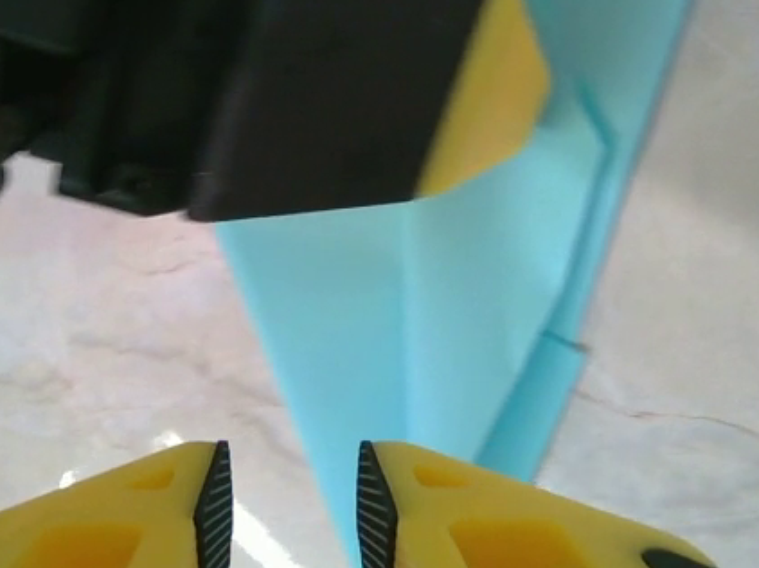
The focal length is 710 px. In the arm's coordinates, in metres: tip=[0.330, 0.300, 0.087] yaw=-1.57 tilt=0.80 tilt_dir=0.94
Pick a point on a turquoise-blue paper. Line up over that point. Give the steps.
Turquoise-blue paper: pixel (421, 320)
Going straight down, the gripper lands at: (520, 365)
Gap right in the picture ~ -0.024 m
Gap up in the picture ~ 0.007 m
Picture right, in the arm's axes = (cos(yaw), sin(yaw)) = (cos(-1.57), sin(-1.57)) = (0.001, -1.000)
Picture up, in the arm's axes = (-sin(yaw), cos(yaw)) = (1.000, 0.001)
Move = gap right * picture right + gap up * picture up = -0.024 * (0.001, -1.000) + 0.007 * (1.000, 0.001) = (0.007, 0.024) m
New position = tip + move = (0.330, 0.300) + (0.007, 0.024) = (0.337, 0.324) m
Length of the move = sqrt(0.007**2 + 0.024**2) = 0.025 m
Lined up before the move (within 0.02 m)? 0.025 >= 0.02, so no
